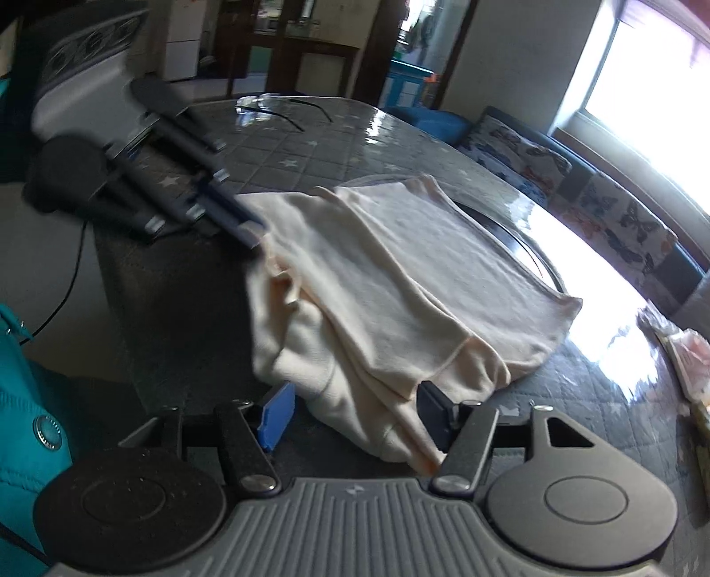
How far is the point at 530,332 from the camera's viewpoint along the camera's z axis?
0.957ft

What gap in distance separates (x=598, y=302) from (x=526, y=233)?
15.6 centimetres

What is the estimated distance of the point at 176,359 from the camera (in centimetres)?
18.8

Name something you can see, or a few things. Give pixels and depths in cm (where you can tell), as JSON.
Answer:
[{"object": "butterfly-print sofa", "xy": [599, 209], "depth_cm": 135.6}, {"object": "teal jacket", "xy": [27, 426]}]

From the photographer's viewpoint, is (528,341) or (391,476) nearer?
(391,476)

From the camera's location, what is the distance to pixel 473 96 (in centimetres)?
177.7

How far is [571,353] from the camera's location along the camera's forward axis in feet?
0.950

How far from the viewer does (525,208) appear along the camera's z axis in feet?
1.764

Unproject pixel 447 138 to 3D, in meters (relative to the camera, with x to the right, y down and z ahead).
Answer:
(0.510, -0.939, 1.609)

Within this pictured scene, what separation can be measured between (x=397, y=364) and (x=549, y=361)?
6.71 inches

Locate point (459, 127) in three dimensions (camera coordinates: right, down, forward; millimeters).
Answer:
(599, -1036, 1631)

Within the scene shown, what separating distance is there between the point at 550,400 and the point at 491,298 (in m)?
0.120

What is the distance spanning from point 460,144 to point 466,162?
50.94 inches

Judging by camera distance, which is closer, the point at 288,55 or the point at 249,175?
the point at 249,175

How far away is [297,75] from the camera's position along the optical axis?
263.8cm

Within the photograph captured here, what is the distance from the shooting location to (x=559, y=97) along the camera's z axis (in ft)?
4.626

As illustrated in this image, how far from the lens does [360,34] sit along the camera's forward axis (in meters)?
2.070

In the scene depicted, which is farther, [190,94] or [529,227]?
[190,94]
